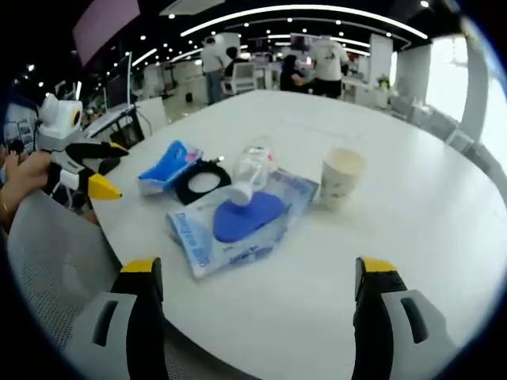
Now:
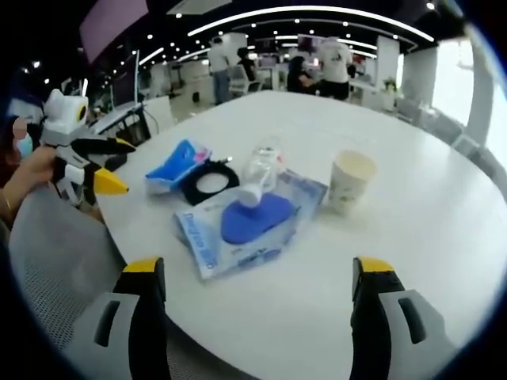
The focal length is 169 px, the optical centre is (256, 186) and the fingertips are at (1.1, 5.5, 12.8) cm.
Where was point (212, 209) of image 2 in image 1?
[204, 208]
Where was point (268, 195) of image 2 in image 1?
[259, 194]
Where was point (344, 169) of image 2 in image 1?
[334, 166]
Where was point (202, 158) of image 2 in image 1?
[193, 158]
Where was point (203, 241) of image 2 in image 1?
[195, 240]
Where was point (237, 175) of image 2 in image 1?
[228, 174]
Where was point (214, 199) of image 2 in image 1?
[206, 199]
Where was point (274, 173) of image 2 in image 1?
[265, 172]
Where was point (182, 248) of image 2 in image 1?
[175, 247]
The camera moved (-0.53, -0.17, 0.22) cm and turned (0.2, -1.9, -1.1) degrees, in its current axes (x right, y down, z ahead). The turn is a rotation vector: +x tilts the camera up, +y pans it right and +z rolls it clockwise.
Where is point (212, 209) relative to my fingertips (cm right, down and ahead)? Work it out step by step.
Same point in image 1: (204, 208)
Lens distortion: small
Without the rotation = (204, 208) rotated by (-0.2, 1.9, 1.1) degrees = (210, 207)
Disparity in x = 210 - 212 = -2 px, too small to triangulate
Estimated depth ≈ 24.6 cm
Right of the camera ≈ -6.6 cm
Down from the camera ≈ 3.4 cm
From the fingertips = (right, down, depth) - fingertips = (-6.6, 3.4, 24.6) - (1.1, 5.5, 12.8) = (-7.7, -2.1, 11.8) cm
If I closed now, would that point be between the fingertips? no
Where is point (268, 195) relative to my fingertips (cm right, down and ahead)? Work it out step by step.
Same point in image 1: (259, 194)
Lens distortion: small
Without the rotation = (259, 194) rotated by (-0.2, 1.9, 1.1) degrees = (264, 195)
Disparity in x = 264 - 268 = -4 px, too small to triangulate
Estimated depth ≈ 26.3 cm
Right of the camera = (x - centre x) × depth / focal length = (268 - 256) × 26.3 / 169 = 1.9 cm
Down from the camera = (y - centre y) × depth / focal length = (195 - 186) × 26.3 / 169 = 1.4 cm
From the fingertips = (right, down, depth) - fingertips = (1.9, 1.4, 26.3) - (1.1, 5.5, 12.8) = (0.8, -4.1, 13.5) cm
If I closed now, would that point be between the fingertips? no
